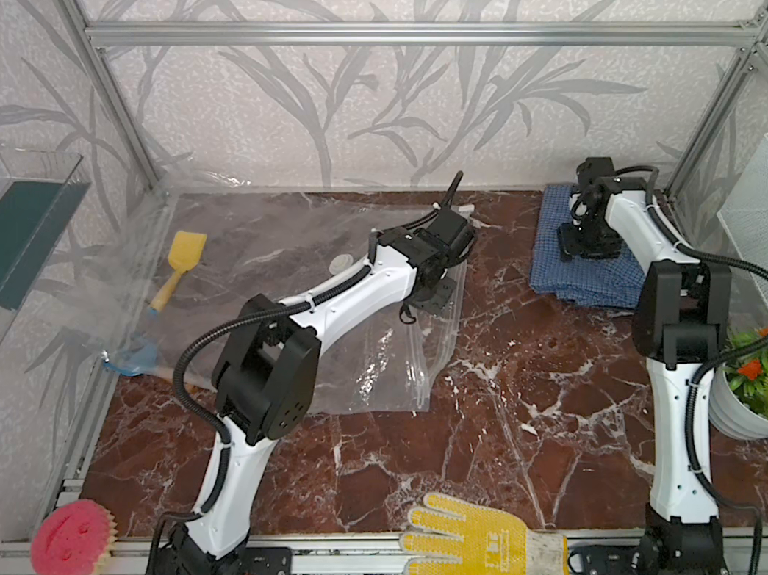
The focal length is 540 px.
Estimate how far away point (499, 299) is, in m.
1.05
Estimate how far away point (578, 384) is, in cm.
93.7
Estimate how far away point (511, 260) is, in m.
1.11
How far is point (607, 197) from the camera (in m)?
0.82
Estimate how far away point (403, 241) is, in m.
0.70
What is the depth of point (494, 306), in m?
1.04
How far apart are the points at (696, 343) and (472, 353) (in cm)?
39.5
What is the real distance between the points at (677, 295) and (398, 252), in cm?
34.1
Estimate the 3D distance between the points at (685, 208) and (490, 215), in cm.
46.3
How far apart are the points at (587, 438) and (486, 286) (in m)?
0.33
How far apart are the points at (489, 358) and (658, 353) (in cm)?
34.4
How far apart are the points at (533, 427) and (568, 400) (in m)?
0.08
